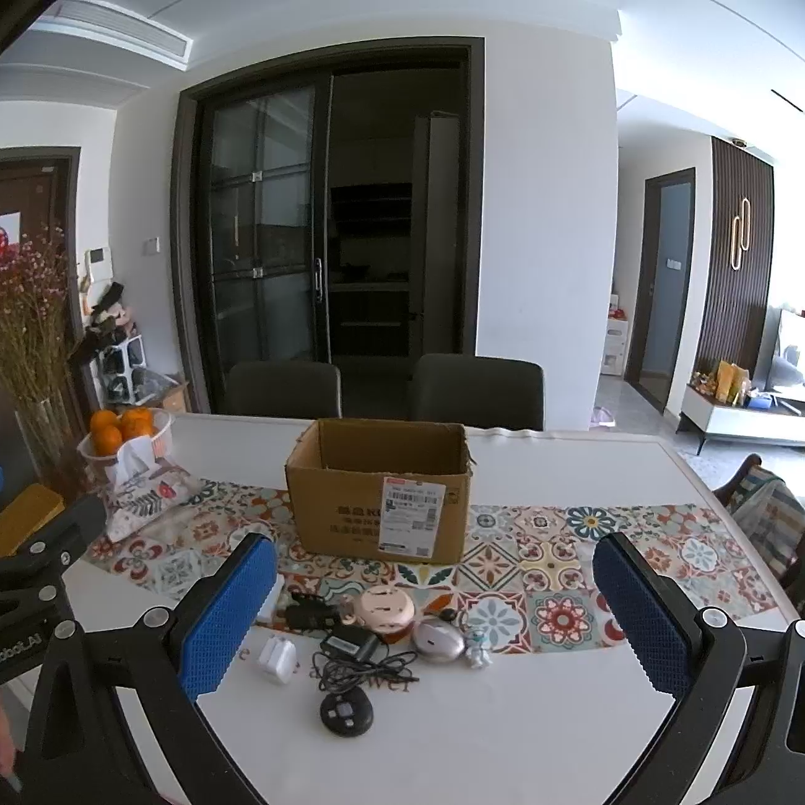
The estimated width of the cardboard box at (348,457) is 23 cm.
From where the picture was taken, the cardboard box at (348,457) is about 61 cm away.
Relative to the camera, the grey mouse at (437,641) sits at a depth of 38 cm.
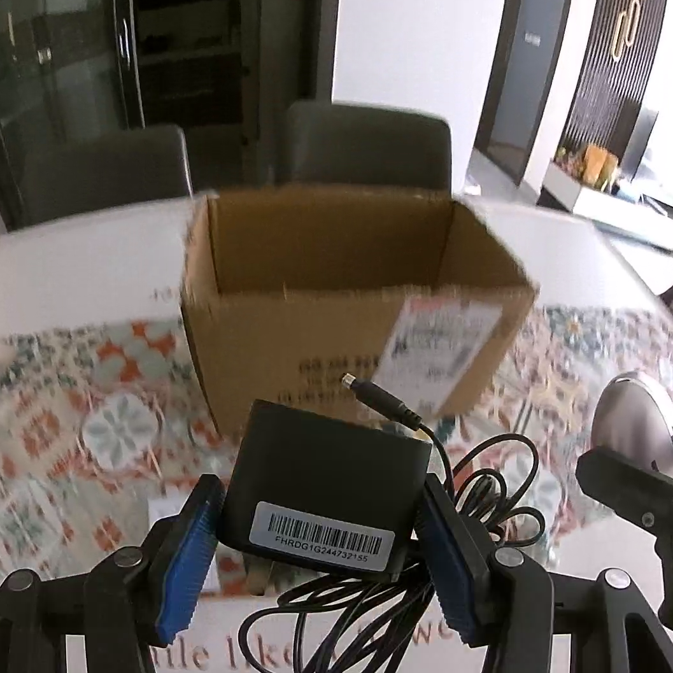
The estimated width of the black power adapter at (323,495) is 5 cm.
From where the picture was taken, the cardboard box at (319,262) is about 37 cm away.
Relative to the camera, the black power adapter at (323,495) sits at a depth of 10 cm.
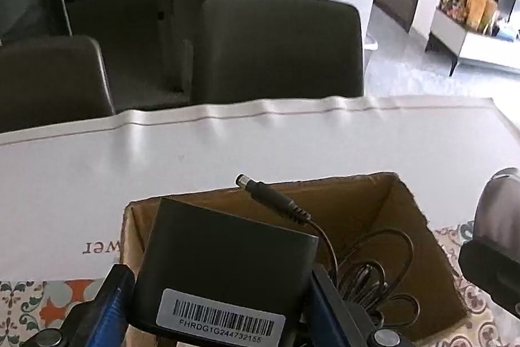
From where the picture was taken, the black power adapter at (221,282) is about 10 cm away.
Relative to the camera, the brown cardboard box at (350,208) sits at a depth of 31 cm.
